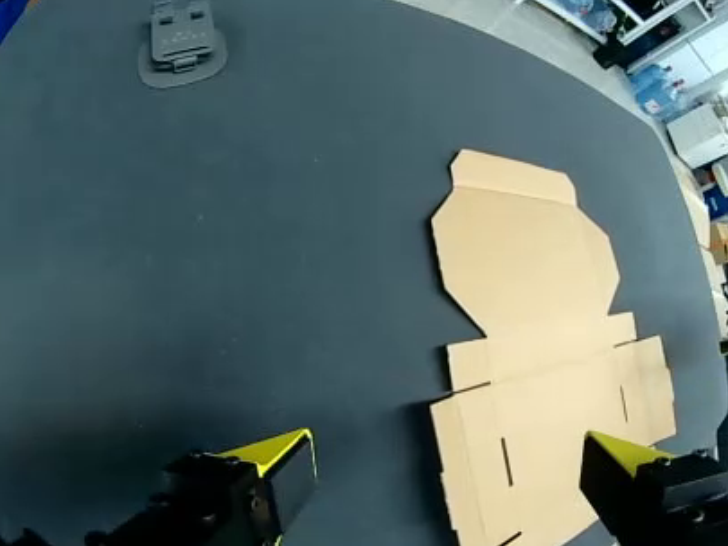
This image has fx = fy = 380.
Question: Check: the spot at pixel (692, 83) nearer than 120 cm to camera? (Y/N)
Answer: N

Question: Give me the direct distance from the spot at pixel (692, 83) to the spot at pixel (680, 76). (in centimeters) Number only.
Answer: 23.6

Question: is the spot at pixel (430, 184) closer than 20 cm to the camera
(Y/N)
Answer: N

